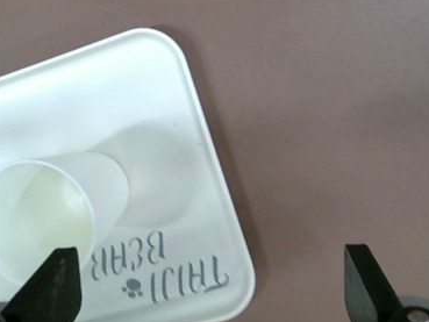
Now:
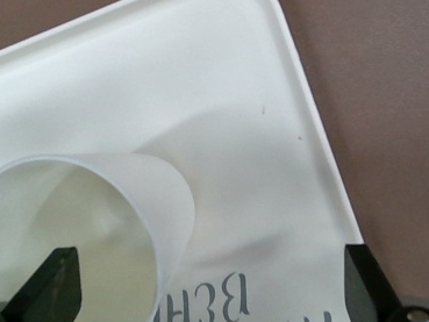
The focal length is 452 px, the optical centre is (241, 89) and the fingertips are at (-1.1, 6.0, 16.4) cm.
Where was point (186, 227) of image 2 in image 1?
[122, 200]
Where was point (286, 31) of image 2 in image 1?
[188, 76]
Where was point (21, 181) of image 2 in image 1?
[12, 174]
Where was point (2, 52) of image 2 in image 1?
out of view
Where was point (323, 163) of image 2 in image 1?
[212, 163]
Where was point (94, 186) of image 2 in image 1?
[61, 176]
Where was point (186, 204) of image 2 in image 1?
[122, 185]
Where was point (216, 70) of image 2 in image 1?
[143, 97]
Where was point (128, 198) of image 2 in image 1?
[84, 188]
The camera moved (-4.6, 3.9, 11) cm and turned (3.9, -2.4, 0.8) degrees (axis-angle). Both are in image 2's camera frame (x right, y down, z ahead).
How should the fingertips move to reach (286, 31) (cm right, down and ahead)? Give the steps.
Same point in image 1: (188, 76)
Lens distortion: small
Without the rotation = (188, 76) rotated by (-3.9, 2.4, -0.8) degrees = (207, 107)
Disparity in x = 207 - 286 = -79 px
Pixels from centre = 207 - 241 = -34 px
Depth = (focal length * move right - pixels from centre * move ahead) / disparity = (452 * (-4.6) - (-34) * 11) / (-79) = (-2079.2 - (-374)) / (-79) = -1705.2 / (-79) = 21.6 cm
Right of the camera = (x - centre x) * depth / focal length = (286 - 241) * 21.6 / 452 = 2.2 cm
Down from the camera = (y - centre y) * depth / focal length = (31 - 89) * 21.6 / 452 = -2.8 cm
Offset = (right, down, depth) - fingertips = (2.2, -2.8, 21.6) - (-1.1, 6.0, 16.4) = (3.3, -8.8, 5.2) cm
Between the fingers? no
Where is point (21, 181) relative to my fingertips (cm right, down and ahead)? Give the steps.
Same point in image 1: (12, 174)
Lens distortion: small
Without the rotation = (12, 174) rotated by (-3.9, 2.4, -0.8) degrees = (33, 207)
Disparity in y = 207 - 181 = 26 px
Pixels from centre = 207 - 89 = 118 px
Depth = (focal length * move down - pixels from centre * move ahead) / disparity = (452 * 3.9 - 118 * 11) / 26 = (1762.8 - 1298) / 26 = 464.8 / 26 = 17.9 cm
Right of the camera = (x - centre x) * depth / focal length = (21 - 241) * 17.9 / 452 = -8.7 cm
Down from the camera = (y - centre y) * depth / focal length = (181 - 89) * 17.9 / 452 = 3.6 cm
Offset = (right, down, depth) - fingertips = (-8.7, 3.6, 17.9) - (-1.1, 6.0, 16.4) = (-7.6, -2.4, 1.5) cm
Between the fingers? no
